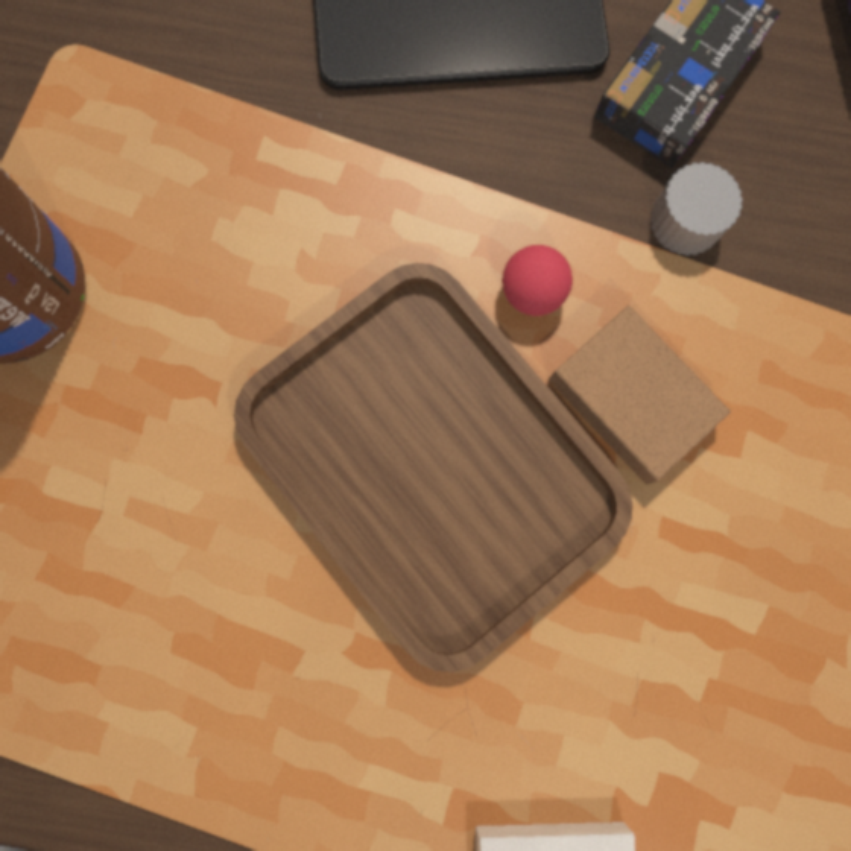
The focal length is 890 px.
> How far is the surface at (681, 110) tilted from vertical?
90°
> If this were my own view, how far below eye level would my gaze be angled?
80°
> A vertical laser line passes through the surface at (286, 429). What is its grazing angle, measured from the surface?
90°
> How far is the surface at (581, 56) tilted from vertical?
88°
